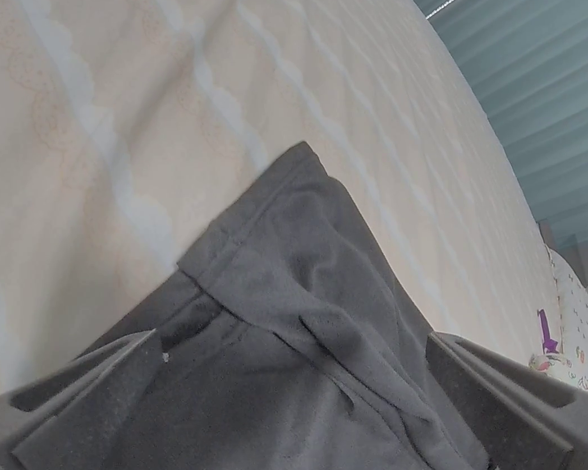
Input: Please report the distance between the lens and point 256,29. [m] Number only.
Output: 0.189
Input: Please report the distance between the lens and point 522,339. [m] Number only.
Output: 0.461
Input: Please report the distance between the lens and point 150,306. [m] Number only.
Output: 0.105
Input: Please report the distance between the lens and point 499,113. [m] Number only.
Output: 1.202
